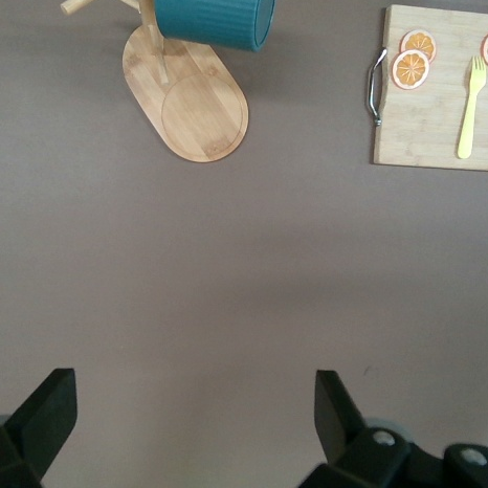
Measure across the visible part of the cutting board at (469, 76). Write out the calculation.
Actual size ≈ 23.8 cm
Edge pixels: (462, 169), (474, 14)
Apparent size = √((474 − 462)² + (169 − 14)²) = 155 px
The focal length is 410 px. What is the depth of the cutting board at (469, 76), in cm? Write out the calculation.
Depth = focal length × actual size ÷ apparent size = 410 × 23.8 ÷ 155 = 63.0 cm
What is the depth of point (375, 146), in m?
0.64
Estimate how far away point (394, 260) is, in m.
0.68
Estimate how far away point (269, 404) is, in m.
0.68
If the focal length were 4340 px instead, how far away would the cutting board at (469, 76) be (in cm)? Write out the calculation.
Depth = focal length × actual size ÷ apparent size = 4340 × 23.8 ÷ 155 = 666.4 cm
